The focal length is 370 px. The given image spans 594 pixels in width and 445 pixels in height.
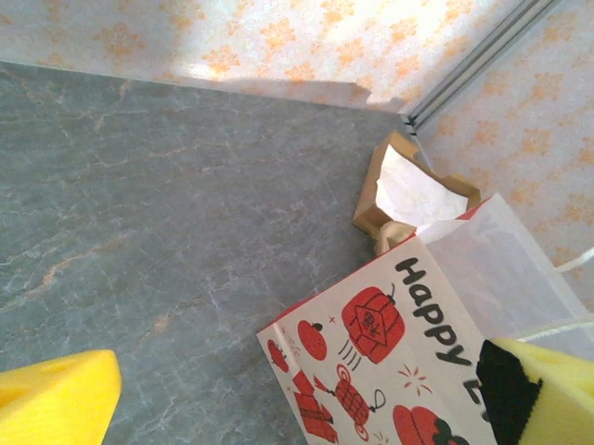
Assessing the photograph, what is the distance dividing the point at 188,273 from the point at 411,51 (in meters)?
0.56

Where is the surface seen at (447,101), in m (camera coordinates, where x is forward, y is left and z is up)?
(0.788, -0.337, 0.265)

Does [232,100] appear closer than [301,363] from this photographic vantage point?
No

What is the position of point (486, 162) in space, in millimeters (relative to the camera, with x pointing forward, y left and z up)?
(734, -393, 123)

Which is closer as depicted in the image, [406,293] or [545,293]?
[406,293]

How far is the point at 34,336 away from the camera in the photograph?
0.32 meters

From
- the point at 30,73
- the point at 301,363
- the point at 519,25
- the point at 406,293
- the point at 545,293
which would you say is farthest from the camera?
the point at 519,25

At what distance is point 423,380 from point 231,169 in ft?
1.21

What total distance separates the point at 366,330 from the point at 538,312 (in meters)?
0.13

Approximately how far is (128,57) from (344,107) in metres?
0.41

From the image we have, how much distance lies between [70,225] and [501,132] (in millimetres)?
742

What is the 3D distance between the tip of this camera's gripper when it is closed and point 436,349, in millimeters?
152

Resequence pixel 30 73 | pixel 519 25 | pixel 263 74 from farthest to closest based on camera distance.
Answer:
pixel 519 25, pixel 263 74, pixel 30 73

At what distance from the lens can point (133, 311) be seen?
1.197 feet

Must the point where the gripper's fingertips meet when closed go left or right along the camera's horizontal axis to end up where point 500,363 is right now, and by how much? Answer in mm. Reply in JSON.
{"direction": "right", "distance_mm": 47}

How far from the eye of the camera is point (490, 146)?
0.73 m

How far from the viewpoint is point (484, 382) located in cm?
9.2

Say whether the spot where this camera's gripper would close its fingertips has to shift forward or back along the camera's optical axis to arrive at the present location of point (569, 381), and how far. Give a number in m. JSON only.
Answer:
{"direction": "back", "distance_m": 0.026}

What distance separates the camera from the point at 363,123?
71.1 centimetres

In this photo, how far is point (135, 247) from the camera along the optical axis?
15.64 inches

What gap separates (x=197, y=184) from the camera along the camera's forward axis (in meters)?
0.47

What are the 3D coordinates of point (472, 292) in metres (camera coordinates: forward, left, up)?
(0.304, -0.151, -0.058)

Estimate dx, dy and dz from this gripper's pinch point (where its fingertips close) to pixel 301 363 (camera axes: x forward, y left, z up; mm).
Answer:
(253, -7, -99)

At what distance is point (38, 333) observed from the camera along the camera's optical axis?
0.32 m

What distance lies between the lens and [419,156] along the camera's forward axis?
0.75 meters

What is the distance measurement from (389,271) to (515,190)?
0.60m

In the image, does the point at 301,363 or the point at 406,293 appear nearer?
the point at 406,293
